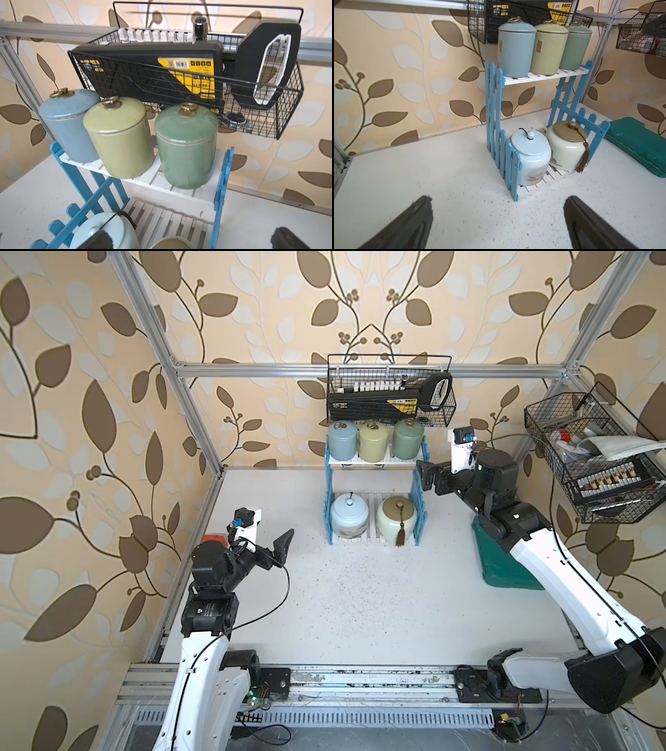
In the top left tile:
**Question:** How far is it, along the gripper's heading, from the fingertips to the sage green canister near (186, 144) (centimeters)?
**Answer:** 10.5

